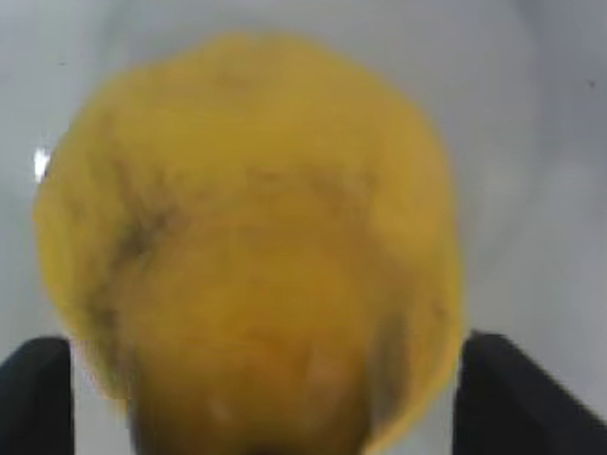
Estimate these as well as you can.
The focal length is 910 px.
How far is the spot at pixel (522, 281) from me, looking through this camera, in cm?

18.6

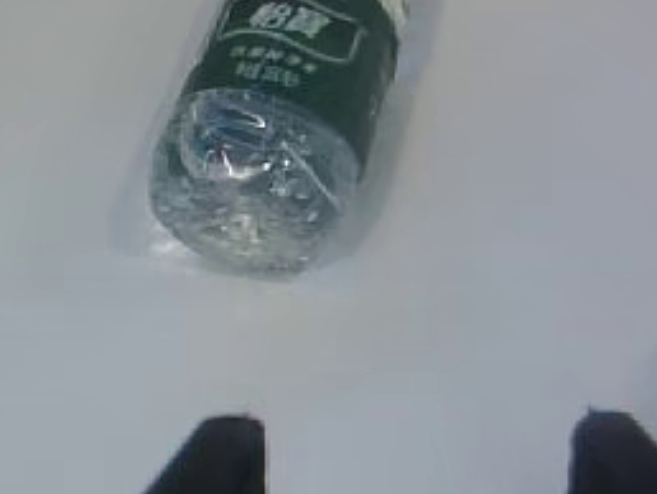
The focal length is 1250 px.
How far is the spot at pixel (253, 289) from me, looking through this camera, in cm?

39.8

